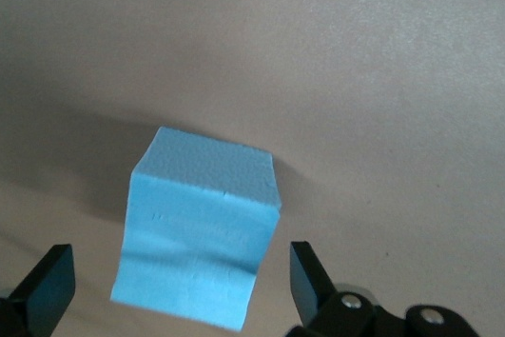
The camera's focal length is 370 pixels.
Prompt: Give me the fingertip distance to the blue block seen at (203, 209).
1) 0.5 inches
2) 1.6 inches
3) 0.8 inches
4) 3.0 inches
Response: 2

